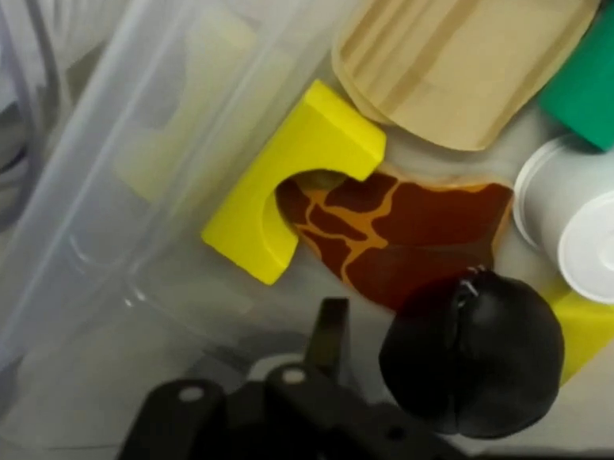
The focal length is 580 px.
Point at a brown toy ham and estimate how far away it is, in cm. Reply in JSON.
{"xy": [397, 232], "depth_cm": 20.3}
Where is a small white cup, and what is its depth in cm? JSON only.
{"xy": [597, 218], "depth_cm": 17.1}
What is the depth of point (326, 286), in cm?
23.9
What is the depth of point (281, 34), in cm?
19.5
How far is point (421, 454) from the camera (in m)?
0.09
